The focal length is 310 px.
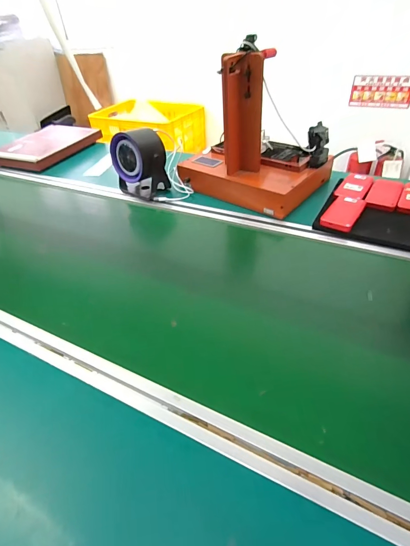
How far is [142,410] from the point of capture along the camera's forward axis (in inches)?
15.56

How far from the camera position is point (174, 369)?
0.606 meters

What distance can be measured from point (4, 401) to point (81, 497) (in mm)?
176

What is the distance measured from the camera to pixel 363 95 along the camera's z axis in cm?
195.7

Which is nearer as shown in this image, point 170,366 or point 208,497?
point 208,497

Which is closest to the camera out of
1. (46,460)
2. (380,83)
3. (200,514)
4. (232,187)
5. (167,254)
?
(200,514)

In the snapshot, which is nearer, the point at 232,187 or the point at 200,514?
the point at 200,514

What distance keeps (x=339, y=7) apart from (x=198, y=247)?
1.954 meters

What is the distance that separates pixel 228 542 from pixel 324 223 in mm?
563

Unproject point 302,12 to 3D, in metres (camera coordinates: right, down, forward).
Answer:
(0.637, -1.715, 2.053)

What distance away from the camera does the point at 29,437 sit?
0.397 metres

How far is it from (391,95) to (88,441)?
2345 mm

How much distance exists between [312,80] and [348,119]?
39.7 centimetres

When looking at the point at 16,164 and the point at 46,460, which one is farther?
the point at 16,164

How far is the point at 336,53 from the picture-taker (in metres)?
2.014

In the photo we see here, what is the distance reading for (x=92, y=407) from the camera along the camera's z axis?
408 mm

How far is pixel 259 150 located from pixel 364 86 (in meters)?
1.679

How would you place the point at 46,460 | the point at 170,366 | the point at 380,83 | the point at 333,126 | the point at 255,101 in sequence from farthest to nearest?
the point at 333,126 → the point at 380,83 → the point at 255,101 → the point at 170,366 → the point at 46,460

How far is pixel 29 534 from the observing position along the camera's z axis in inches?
12.95

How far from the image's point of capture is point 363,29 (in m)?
1.857

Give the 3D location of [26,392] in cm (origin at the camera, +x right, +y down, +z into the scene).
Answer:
(-25.0, 16.8, 43.8)

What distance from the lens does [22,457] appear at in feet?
1.253

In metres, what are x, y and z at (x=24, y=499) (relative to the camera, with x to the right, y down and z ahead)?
(-0.204, 0.256, 0.354)
